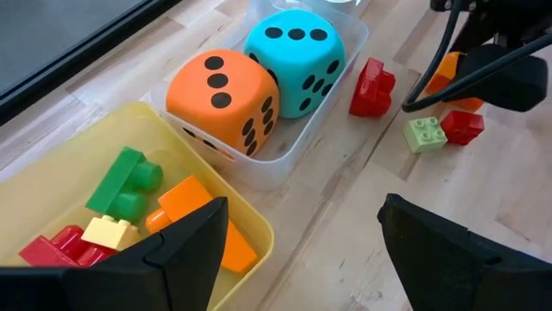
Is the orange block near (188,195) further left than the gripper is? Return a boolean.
true
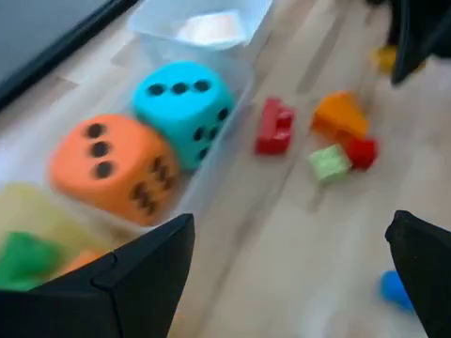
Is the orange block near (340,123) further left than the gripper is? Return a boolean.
false
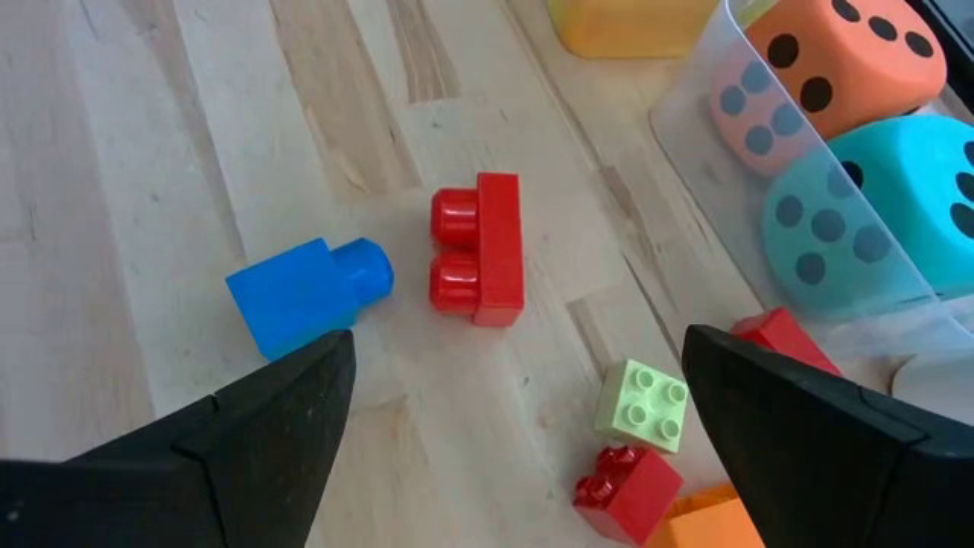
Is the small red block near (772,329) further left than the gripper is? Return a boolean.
false
